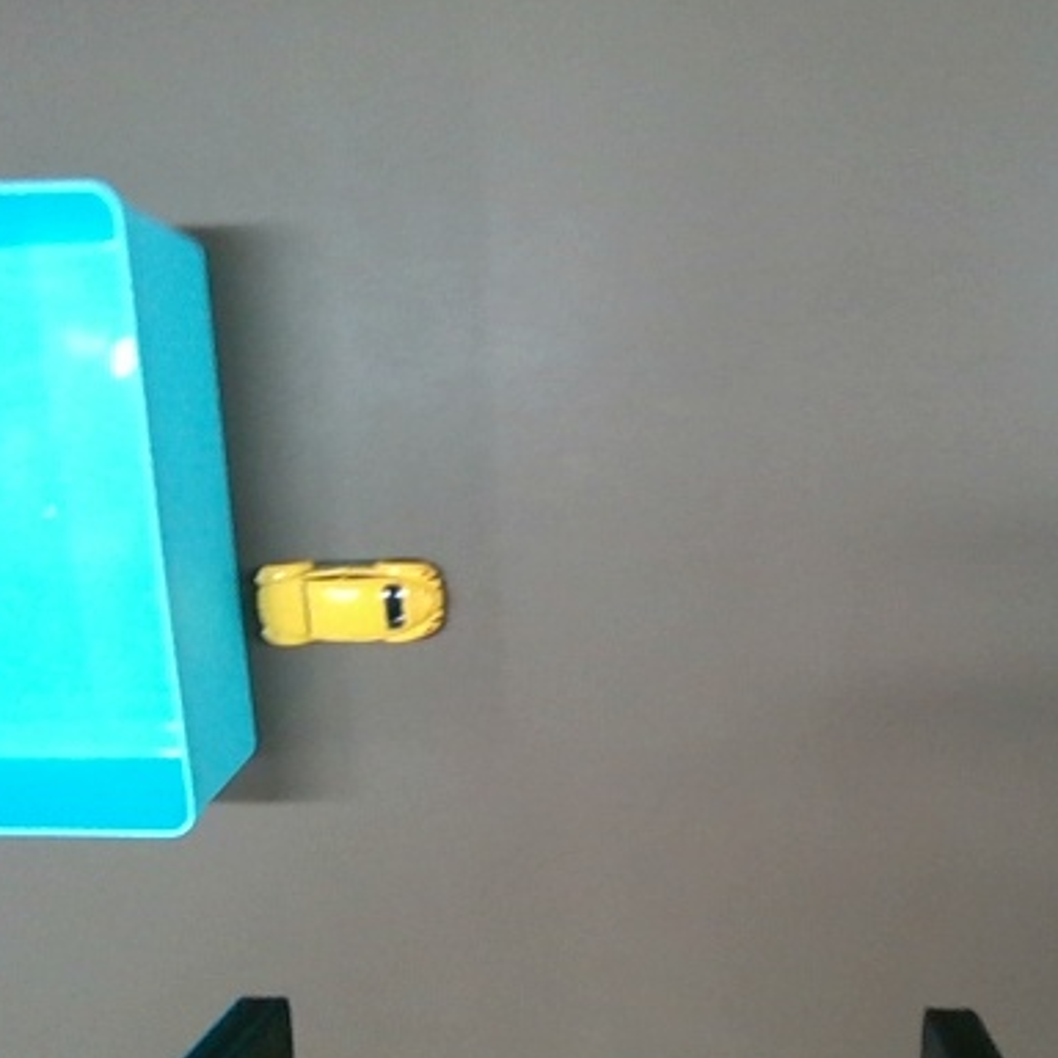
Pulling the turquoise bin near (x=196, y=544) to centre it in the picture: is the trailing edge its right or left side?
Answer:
Left.
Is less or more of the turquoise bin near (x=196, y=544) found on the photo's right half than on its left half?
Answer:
Less.
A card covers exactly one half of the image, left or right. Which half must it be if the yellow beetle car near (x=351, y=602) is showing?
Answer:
Right.
